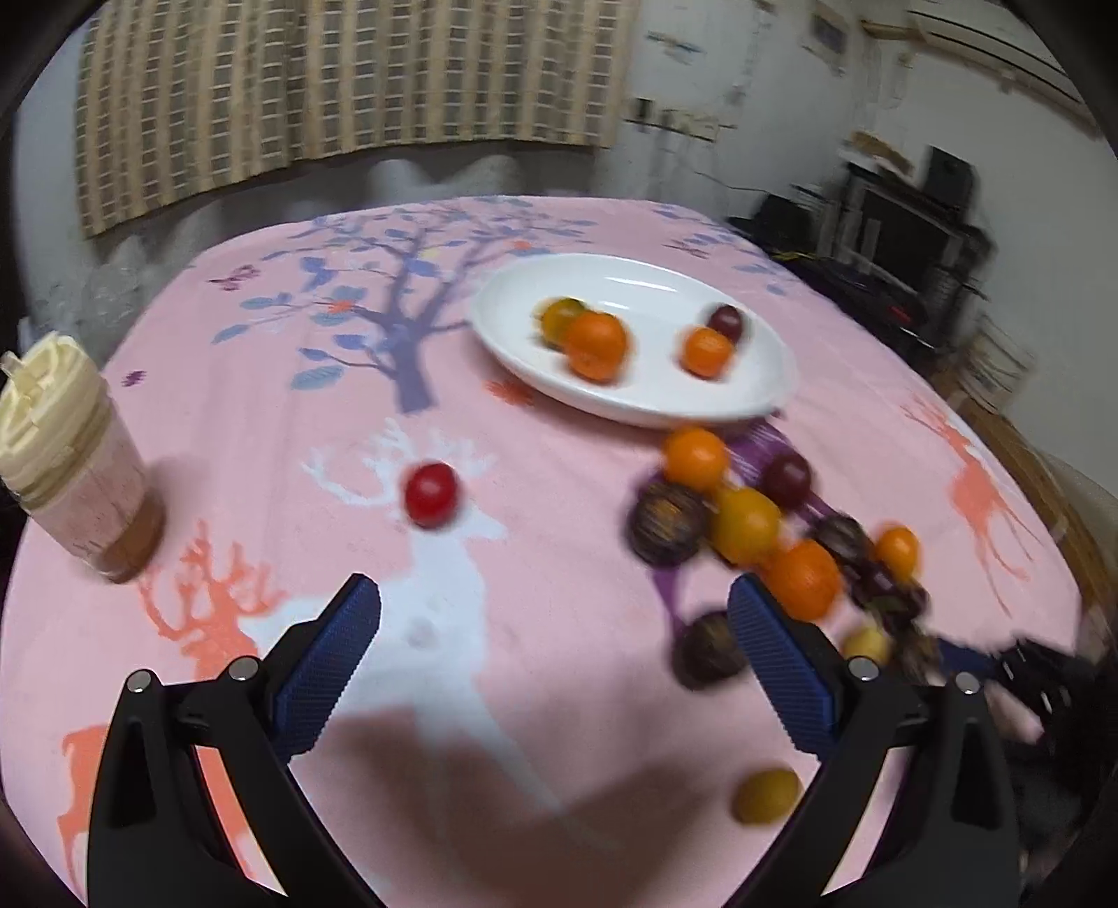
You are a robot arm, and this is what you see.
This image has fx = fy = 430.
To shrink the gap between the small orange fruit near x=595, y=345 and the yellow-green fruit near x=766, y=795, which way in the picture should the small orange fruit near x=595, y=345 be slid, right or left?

right

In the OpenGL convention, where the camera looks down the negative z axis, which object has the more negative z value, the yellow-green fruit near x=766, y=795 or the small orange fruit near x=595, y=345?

the small orange fruit

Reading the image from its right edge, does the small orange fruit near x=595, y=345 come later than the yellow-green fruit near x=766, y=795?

yes

